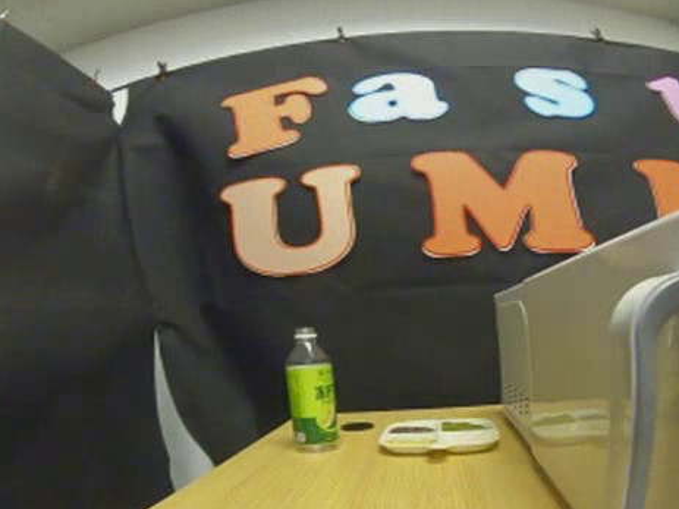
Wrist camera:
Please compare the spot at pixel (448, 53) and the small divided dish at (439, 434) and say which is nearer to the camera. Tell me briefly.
the small divided dish at (439, 434)
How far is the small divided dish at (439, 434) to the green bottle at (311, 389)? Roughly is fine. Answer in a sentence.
It's about 194 millimetres.
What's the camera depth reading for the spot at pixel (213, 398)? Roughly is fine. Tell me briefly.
Maybe 1002 millimetres.
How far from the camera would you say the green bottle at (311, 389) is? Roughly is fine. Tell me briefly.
Looks like 589 millimetres.
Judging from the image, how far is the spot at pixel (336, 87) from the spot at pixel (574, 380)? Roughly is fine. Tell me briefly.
Around 1012 millimetres, point to point.
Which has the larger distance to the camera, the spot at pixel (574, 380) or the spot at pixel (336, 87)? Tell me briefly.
Farther: the spot at pixel (336, 87)
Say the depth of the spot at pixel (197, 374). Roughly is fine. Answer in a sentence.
The depth is 1005 millimetres.
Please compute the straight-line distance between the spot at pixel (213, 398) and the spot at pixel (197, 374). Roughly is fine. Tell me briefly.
Straight line: 73 millimetres.
